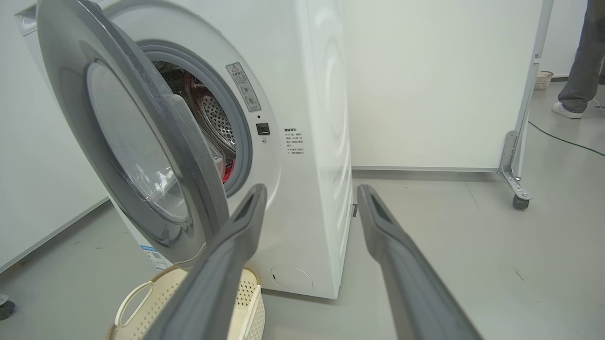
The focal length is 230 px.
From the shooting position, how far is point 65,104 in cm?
43.2

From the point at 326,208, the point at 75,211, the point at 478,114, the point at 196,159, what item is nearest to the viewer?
the point at 196,159

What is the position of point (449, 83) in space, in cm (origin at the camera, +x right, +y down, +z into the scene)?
(49.5, -34.6, 76.4)

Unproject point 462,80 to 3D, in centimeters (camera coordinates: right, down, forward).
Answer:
(53.2, -34.8, 75.0)

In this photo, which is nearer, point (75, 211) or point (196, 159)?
point (196, 159)

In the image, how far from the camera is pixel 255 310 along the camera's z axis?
1.467ft

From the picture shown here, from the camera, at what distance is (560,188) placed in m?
0.805

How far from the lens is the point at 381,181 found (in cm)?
105.1

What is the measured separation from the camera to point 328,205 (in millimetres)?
463

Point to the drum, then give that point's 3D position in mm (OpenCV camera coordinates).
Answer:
[215,115], at (-173, -142, 466)

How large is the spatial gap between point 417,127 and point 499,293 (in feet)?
1.922

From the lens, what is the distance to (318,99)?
373 millimetres

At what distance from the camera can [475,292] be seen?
540 millimetres

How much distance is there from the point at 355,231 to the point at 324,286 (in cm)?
28.7

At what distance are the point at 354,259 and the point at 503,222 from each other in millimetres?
494

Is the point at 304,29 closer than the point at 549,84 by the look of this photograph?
Yes

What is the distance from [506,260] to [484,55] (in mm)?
617

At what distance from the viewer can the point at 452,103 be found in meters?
0.793
